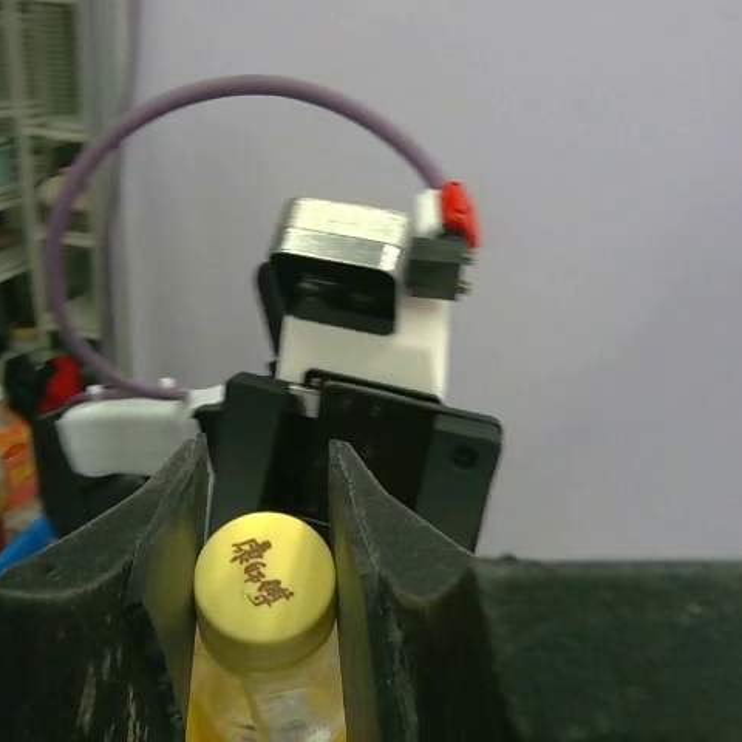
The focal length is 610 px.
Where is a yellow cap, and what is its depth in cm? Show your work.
Position in the image: (265, 572)
Endpoints: (265, 512), (265, 670)
Size in the image = 670 − 512 = 158 px
True size ≈ 3.0 cm
Distance from the camera = focal length × true size ÷ size in the image = 610 × 3.0 ÷ 158 = 11.6 cm
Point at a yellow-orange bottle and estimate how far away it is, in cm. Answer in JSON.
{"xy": [3, 436], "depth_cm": 91.3}
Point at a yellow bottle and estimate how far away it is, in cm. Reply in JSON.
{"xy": [268, 679], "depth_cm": 11.3}
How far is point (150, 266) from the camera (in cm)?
70.0
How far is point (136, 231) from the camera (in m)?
0.686
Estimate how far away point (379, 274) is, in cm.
17.3
